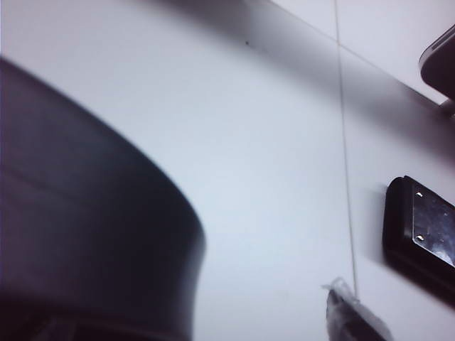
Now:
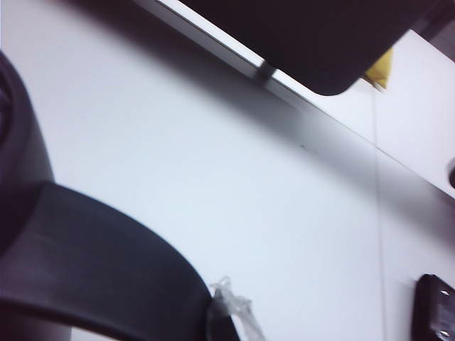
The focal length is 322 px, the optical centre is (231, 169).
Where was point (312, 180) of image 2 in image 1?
[262, 84]
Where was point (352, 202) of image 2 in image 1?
[312, 106]
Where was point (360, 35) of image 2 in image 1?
out of view
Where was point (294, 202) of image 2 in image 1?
[239, 109]
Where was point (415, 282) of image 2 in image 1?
[385, 187]
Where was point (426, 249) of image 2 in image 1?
[398, 151]
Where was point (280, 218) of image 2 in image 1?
[221, 129]
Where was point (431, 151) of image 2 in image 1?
[401, 48]
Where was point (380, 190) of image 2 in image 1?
[345, 92]
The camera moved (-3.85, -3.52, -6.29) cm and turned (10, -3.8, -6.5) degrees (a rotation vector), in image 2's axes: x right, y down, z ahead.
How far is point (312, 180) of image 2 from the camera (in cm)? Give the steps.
In image 1: (262, 84)
Lens distortion: small
Without the rotation = (262, 84) rotated by (-10, 3.8, 6.5) degrees = (289, 147)
Disparity in y = 147 − 180 = -33 px
Pixels from centre = 147 − 169 = -22 px
Depth = (focal length × move down − pixels from centre × move ahead) / disparity = (322 × (-3.52) − (-22) × (-6.29)) / (-33) = (-1133.44 − 138.38) / (-33) = -1271.82 / (-33) = 38.5 cm
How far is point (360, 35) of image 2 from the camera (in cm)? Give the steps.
In image 1: out of view, so can't triangulate
Estimated depth ≈ 37.8 cm
